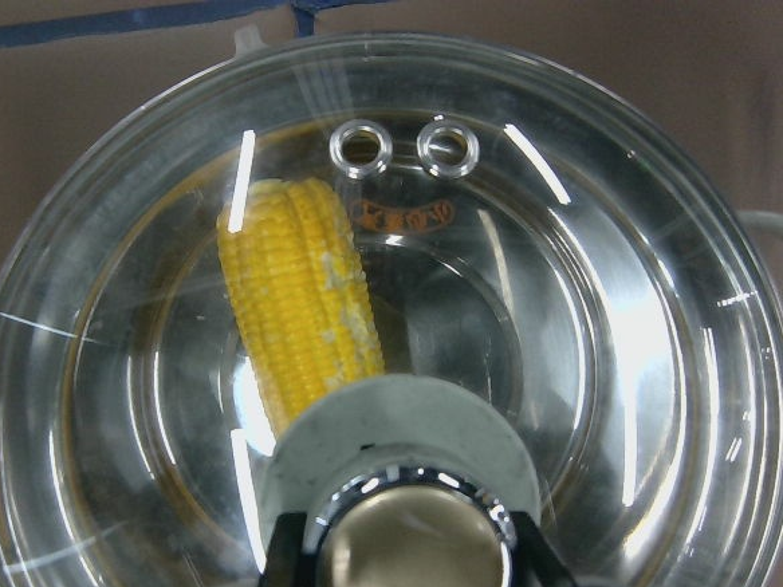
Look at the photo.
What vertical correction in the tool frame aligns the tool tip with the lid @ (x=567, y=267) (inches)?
up 2.7 in

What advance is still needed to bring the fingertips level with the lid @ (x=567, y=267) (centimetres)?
around 8.4 cm

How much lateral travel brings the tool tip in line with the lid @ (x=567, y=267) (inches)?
right 2.7 in

